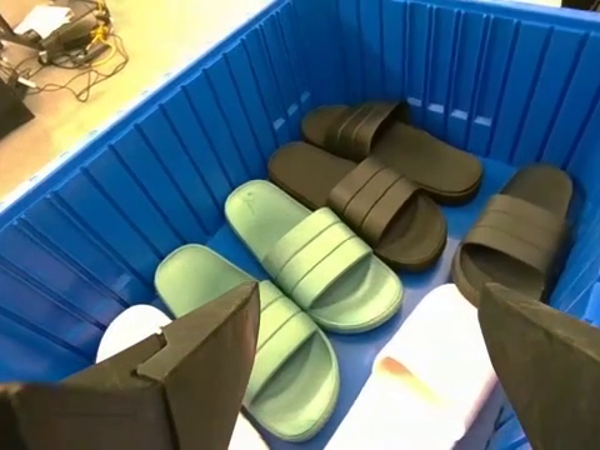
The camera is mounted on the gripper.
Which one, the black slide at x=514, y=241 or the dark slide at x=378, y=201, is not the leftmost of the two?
the black slide
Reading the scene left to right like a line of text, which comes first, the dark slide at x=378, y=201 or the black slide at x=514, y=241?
the dark slide
